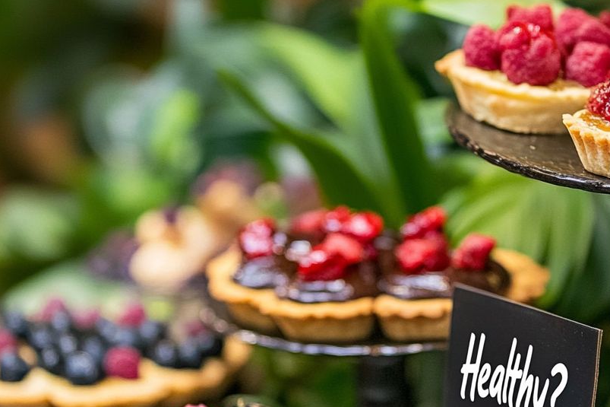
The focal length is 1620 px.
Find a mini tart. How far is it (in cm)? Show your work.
Pixel: (439, 307)
Endpoints: (381, 329), (548, 270)
Span in the image = sqrt((548 - 381)^2 + (329 - 270)^2) = 177 px
True span ≈ 9.5 cm
Distance = focal length * true span / span in the image = 1620 * 9.5 / 177 = 86.9 cm
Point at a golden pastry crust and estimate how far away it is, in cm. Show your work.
Pixel: (510, 96)
Endpoints: (435, 68), (576, 109)
Span in the image = sqrt((576 - 435)^2 + (109 - 68)^2) = 147 px
True span ≈ 7.5 cm
Distance = focal length * true span / span in the image = 1620 * 7.5 / 147 = 82.7 cm
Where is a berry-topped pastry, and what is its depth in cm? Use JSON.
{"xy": [535, 67], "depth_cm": 82.4}
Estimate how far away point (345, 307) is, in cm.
87.1
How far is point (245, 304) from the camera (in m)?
0.899
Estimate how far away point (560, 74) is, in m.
0.838
